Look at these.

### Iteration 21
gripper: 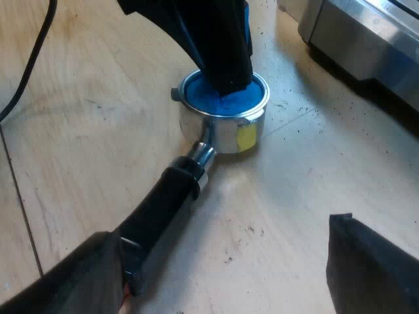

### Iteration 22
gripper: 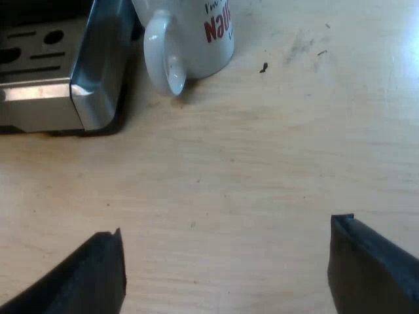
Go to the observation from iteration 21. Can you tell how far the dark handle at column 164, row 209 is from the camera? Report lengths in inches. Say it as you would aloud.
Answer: eight inches
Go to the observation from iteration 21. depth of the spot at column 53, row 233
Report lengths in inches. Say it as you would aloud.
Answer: ten inches
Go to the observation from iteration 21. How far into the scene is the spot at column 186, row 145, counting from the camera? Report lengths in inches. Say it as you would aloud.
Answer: eleven inches
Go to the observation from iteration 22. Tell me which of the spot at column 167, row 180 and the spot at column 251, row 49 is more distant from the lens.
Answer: the spot at column 251, row 49
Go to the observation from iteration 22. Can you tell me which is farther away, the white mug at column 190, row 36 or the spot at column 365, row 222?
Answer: the white mug at column 190, row 36
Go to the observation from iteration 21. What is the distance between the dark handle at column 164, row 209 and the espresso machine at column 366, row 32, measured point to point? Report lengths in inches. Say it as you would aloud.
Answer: seven inches
